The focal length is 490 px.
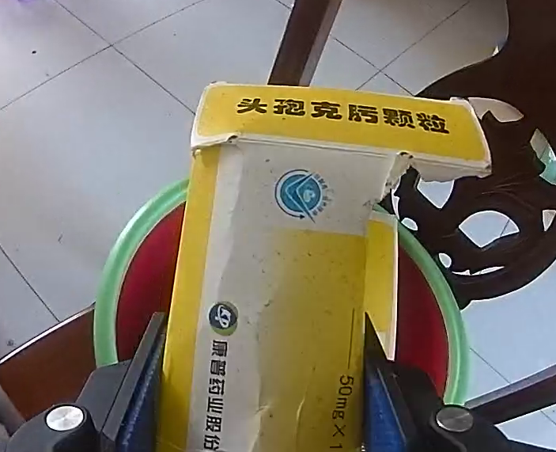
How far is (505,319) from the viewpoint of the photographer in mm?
1121

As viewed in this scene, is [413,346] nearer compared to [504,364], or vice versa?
[413,346]

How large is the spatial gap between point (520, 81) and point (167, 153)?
96.1cm

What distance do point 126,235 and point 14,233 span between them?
0.812 meters

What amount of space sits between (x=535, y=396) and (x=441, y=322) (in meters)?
0.131

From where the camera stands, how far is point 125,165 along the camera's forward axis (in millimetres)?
1097

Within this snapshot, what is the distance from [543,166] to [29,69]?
1.301m

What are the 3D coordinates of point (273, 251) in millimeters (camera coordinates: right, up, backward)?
(-1, -5, -99)

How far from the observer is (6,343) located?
0.838 meters

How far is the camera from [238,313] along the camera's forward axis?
0.314 ft

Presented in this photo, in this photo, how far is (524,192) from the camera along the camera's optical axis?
0.312 meters

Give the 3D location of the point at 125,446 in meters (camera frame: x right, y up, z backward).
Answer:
(-0.025, -0.036, -0.071)

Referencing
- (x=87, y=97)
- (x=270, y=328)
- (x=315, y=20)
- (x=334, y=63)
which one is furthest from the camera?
(x=334, y=63)

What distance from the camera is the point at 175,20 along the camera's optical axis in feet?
4.550

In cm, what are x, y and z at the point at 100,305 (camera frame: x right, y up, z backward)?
(-10.4, -4.8, -27.2)

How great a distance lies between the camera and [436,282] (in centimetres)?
34.0

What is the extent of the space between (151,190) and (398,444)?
105.8cm

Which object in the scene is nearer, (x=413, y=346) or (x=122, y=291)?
(x=122, y=291)

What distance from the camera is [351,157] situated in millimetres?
105

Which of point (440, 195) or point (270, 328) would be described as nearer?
point (270, 328)

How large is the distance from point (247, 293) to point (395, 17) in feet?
5.865

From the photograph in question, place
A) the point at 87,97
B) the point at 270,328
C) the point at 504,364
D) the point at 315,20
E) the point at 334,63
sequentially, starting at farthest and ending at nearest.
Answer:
1. the point at 334,63
2. the point at 87,97
3. the point at 504,364
4. the point at 315,20
5. the point at 270,328

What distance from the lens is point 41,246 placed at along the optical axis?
3.127 ft
